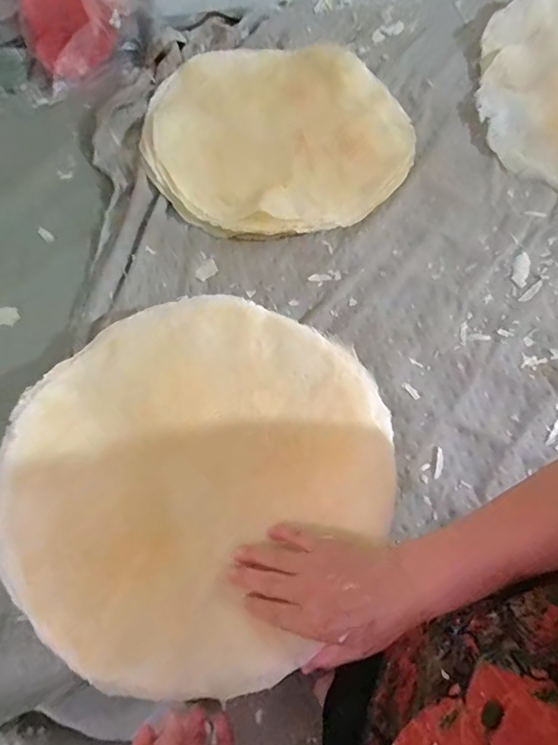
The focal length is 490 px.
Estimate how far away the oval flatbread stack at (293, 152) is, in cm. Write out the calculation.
Edges: (139, 143), (415, 143)
Physical size ~ 42.1 cm
Size in pixels = 415 - 139 = 276 px
Depth = focal length * physical size / size in pixels = 490 * 42.1 / 276 = 74.7 cm
